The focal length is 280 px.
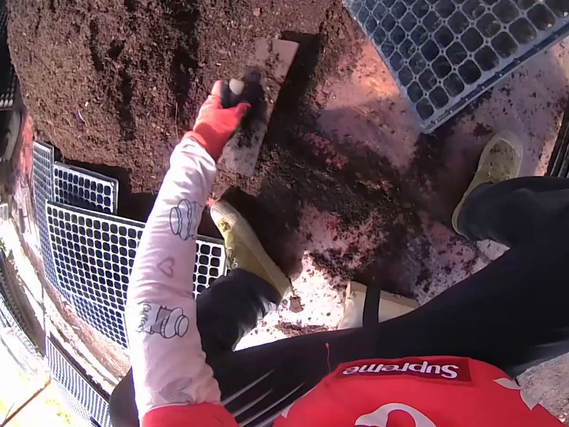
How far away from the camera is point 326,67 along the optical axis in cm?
50.4

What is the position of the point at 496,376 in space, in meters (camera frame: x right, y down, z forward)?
(0.173, 0.137, 0.157)

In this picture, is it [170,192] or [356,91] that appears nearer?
[170,192]

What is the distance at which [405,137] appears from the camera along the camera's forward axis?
0.51 metres

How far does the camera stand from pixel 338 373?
22.1 cm

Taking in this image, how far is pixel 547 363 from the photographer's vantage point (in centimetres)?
50.3

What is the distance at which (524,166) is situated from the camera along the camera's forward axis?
44.7cm

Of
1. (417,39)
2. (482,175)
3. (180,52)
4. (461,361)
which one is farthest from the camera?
(180,52)

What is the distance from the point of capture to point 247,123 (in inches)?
18.14

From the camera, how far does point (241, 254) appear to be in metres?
0.55

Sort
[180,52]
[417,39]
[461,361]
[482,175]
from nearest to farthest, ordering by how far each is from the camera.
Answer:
[461,361] → [417,39] → [482,175] → [180,52]

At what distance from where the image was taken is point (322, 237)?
0.59 m

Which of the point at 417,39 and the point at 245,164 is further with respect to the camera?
the point at 245,164

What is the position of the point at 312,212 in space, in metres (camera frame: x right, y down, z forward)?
(0.057, -0.002, 0.582)

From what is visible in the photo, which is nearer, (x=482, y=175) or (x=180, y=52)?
(x=482, y=175)

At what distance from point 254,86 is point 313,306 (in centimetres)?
48.1

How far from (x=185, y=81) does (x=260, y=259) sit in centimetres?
40.3

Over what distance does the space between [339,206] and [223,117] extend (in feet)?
0.95

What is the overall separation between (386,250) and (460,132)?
0.974 ft

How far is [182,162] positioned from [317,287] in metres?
0.41

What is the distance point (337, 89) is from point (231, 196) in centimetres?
30.6

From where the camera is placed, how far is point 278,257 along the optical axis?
61.9 centimetres

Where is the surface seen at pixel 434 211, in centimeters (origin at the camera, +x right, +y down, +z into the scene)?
(30.3, -0.8, 52.0)
